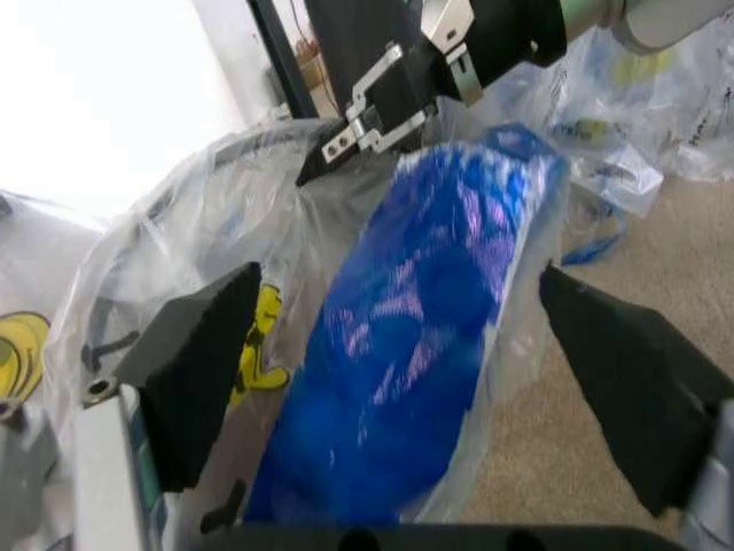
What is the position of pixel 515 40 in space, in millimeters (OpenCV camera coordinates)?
(89, -105, 222)

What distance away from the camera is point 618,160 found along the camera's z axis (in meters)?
0.60

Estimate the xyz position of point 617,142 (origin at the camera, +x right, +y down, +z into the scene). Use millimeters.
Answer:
(412, -162, 607)

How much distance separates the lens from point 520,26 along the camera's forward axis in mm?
220

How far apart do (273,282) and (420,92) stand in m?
0.14

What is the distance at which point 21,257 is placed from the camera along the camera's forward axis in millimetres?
331

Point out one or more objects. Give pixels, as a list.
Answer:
- bag (426,311)

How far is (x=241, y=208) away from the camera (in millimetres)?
267

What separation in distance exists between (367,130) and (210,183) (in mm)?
113

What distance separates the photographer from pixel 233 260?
0.26m

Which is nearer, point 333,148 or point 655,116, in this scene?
point 333,148

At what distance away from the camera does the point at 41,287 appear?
0.34 m

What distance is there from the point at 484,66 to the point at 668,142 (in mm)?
561

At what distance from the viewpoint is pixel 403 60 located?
228 millimetres

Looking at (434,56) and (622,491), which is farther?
(622,491)

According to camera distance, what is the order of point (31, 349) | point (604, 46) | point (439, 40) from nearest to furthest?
1. point (439, 40)
2. point (31, 349)
3. point (604, 46)

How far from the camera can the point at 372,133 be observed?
0.842ft

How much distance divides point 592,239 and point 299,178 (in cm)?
54.6
